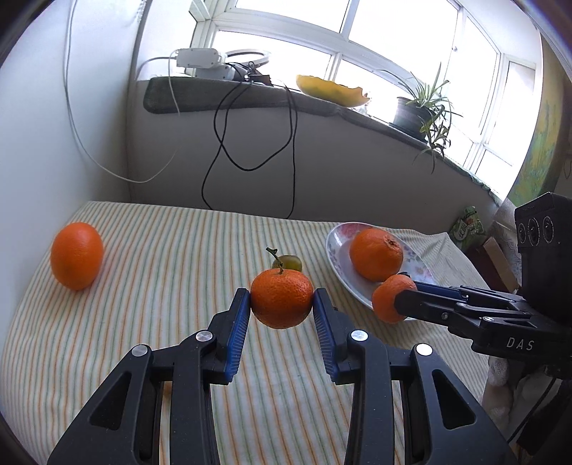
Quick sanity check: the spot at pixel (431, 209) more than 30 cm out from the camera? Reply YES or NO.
YES.
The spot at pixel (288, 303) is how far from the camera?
About 10.9 cm.
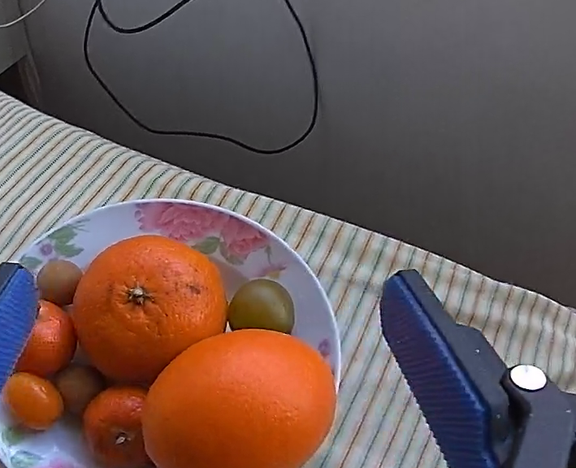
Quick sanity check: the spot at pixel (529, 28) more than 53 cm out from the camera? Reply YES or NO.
NO.
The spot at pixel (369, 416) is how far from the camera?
About 24.5 cm.
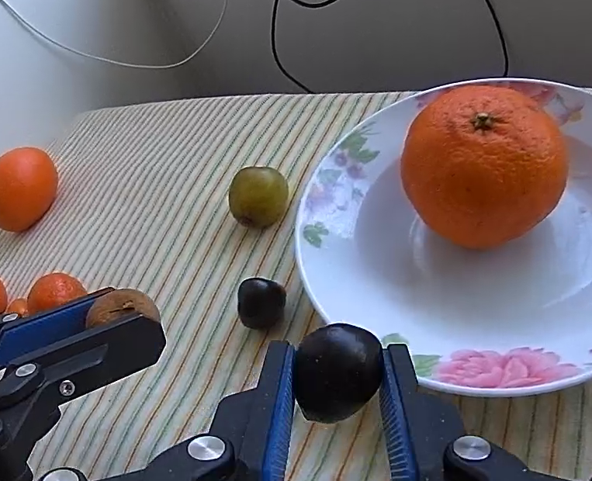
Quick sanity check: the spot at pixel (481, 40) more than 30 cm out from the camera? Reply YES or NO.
YES.
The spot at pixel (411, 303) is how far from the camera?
About 19.0 cm.
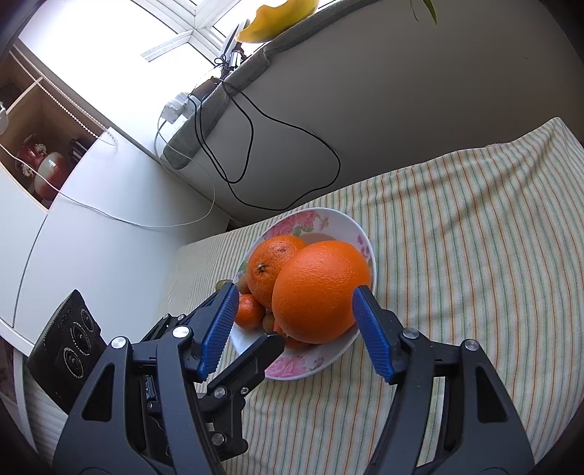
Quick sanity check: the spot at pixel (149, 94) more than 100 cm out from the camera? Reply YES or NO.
NO.
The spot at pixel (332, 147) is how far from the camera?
About 43.8 cm.
